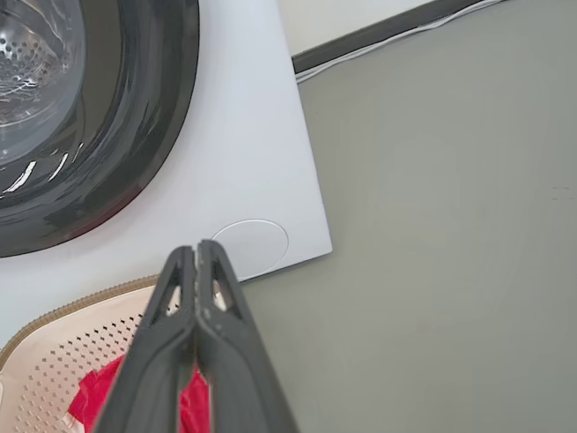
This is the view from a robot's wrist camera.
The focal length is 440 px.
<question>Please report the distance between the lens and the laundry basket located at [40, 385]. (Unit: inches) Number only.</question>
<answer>18.7</answer>
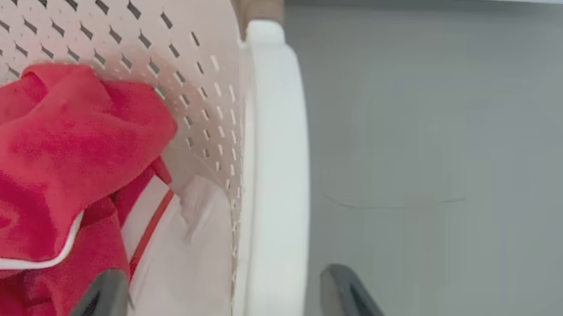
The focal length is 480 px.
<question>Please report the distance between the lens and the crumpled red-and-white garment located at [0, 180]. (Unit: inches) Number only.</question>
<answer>5.6</answer>
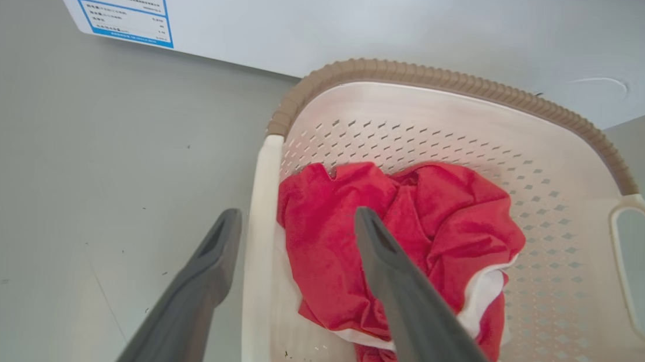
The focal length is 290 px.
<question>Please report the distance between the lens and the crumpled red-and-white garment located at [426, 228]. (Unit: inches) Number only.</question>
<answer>8.8</answer>
